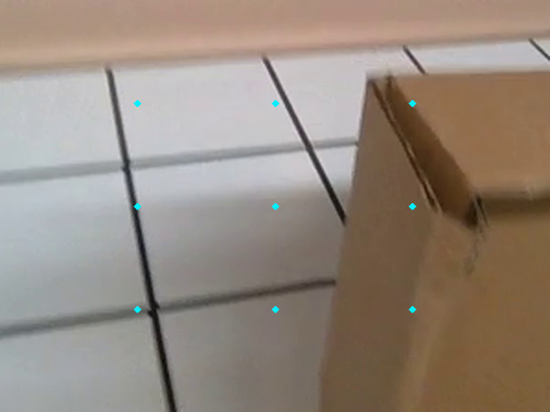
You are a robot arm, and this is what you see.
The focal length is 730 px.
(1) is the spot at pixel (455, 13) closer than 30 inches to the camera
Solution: yes
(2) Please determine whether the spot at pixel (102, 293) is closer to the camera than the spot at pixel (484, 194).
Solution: no
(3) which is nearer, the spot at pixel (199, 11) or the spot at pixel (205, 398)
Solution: the spot at pixel (205, 398)
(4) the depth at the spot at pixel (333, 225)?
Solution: about 14.1 inches
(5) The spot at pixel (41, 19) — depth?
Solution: about 18.1 inches
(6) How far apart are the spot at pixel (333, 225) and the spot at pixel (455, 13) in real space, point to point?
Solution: about 10.1 inches
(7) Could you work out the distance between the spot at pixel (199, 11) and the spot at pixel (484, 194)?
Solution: about 15.4 inches
